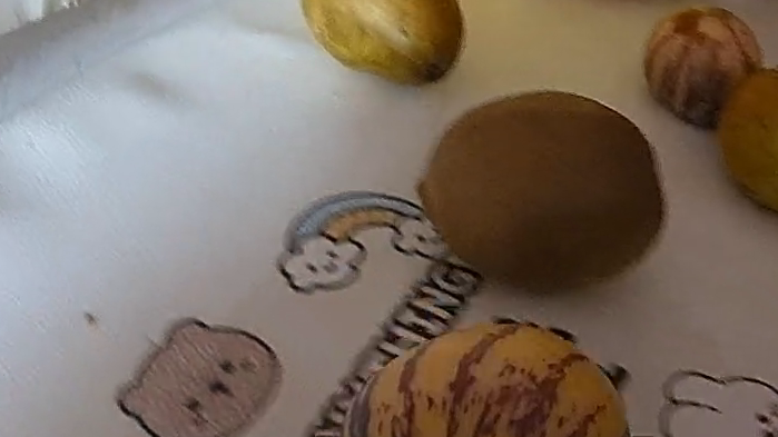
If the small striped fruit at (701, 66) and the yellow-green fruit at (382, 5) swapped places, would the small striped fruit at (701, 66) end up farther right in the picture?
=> No.
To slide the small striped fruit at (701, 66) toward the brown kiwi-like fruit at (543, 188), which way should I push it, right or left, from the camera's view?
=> Left.
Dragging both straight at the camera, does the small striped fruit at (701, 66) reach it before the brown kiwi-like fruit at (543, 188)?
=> No.
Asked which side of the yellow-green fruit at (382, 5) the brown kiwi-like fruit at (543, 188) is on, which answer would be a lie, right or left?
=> Left.
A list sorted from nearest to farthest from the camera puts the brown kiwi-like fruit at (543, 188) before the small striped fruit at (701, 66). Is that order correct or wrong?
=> Correct.
